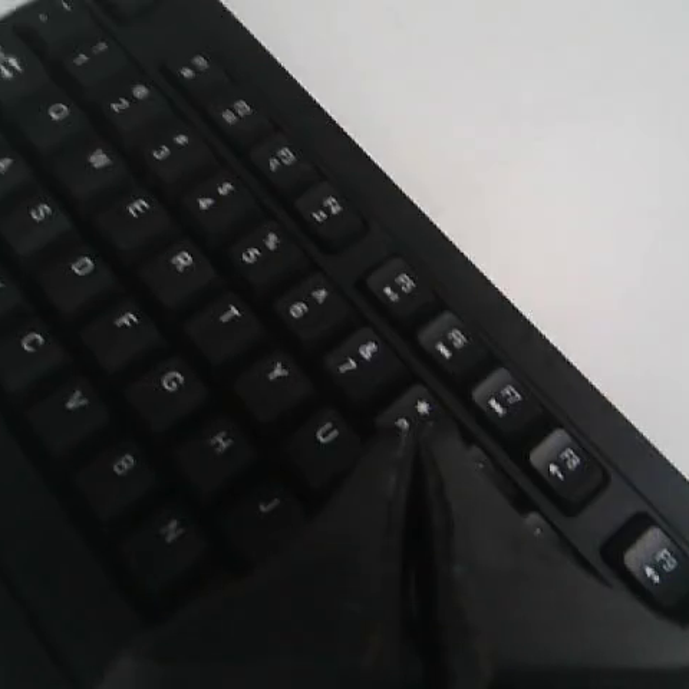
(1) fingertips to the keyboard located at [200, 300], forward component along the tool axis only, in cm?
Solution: 6.0 cm
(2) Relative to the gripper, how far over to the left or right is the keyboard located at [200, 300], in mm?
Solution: left by 50 mm
